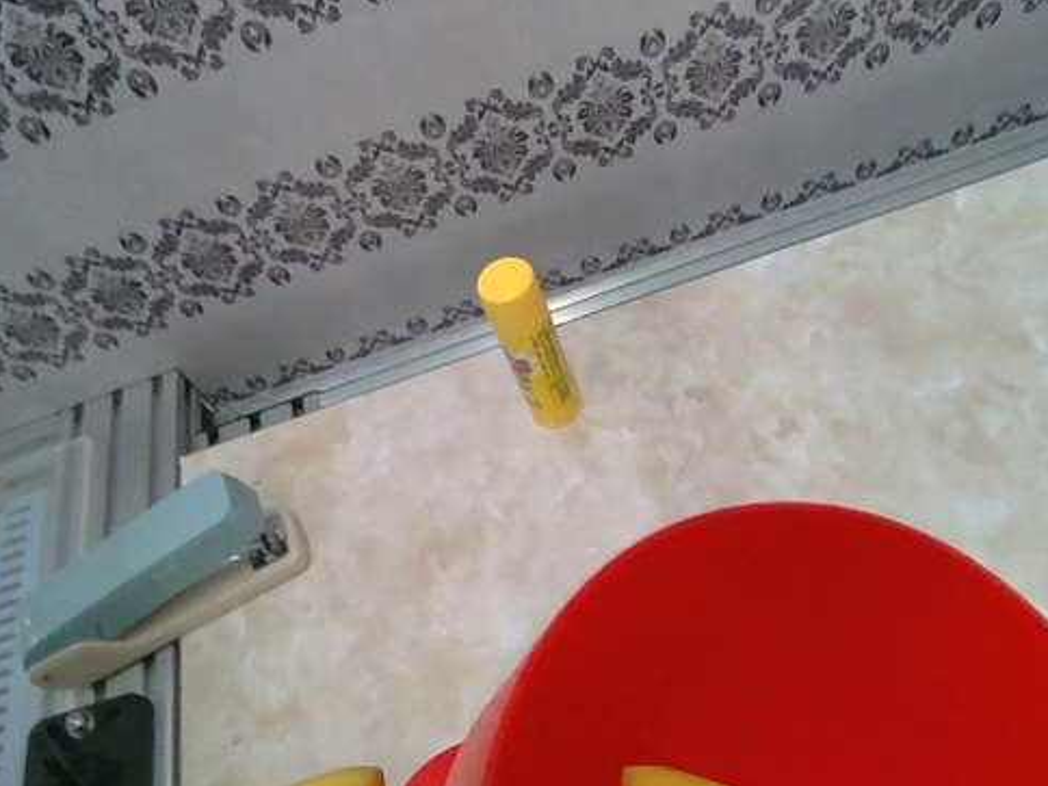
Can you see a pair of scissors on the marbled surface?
No, there are no scissors on it.
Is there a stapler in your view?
Yes, there is.
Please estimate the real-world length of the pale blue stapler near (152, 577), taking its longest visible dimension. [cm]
Somewhere around 14.0 cm.
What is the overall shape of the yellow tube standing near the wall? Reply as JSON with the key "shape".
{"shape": "cylinder"}
